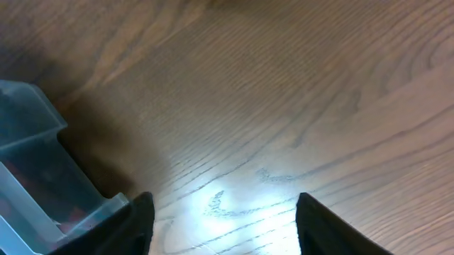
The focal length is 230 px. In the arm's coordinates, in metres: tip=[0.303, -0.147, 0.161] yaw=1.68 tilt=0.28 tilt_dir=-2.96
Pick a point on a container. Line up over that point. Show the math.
Container: at (54, 206)
Going straight down, the gripper lands at: (228, 134)
Gap right in the image: about -0.170 m
Gap up in the image: about -0.062 m
Image right, in the arm's axes = (cos(yaw), sin(yaw)) = (cos(1.68), sin(1.68)) = (-0.109, 0.994)
Image up, in the arm's axes = (-sin(yaw), cos(yaw)) = (-0.994, -0.109)
Move = gap right * image right + gap up * image up = -0.170 * (-0.109, 0.994) + (-0.062) * (-0.994, -0.109) = (0.080, -0.162) m
Target = tip + move = (0.303, -0.147) + (0.080, -0.162) = (0.383, -0.309) m
Length of the move = sqrt(0.080^2 + (-0.162)^2) = 0.181 m
Lined up already (within 0.02 m)? 0.181 >= 0.02, so no
